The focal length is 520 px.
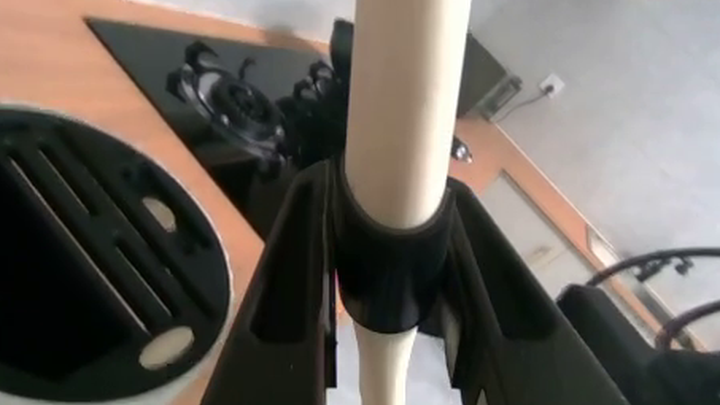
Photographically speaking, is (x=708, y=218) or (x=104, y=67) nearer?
(x=104, y=67)

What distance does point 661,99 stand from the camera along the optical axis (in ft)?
6.967

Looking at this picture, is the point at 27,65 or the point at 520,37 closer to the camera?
the point at 27,65

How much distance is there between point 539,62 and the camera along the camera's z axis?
7.502 ft

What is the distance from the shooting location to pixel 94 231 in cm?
19.2

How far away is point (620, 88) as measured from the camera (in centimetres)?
217.7

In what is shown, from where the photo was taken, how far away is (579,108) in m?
2.246

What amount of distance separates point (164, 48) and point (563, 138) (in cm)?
194.6

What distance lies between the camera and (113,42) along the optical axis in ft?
2.108

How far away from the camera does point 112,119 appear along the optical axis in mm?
547

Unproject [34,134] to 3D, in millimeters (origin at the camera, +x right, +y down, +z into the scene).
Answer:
(-130, -27, 200)

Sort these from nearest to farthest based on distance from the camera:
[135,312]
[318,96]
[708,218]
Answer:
1. [135,312]
2. [318,96]
3. [708,218]

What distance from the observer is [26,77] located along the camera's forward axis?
19.59 inches

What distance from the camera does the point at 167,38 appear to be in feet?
2.485

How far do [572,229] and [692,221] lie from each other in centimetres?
52.6

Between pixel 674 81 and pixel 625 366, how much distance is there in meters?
2.314

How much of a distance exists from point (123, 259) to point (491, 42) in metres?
2.384

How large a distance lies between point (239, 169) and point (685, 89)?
207.9 cm

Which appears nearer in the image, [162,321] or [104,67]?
[162,321]

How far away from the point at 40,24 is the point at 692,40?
228.4 centimetres

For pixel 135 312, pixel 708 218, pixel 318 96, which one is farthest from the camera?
pixel 708 218

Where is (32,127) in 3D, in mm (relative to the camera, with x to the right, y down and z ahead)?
(-131, -30, 201)

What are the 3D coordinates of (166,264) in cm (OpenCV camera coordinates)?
(-8.1, 2.6, 21.2)
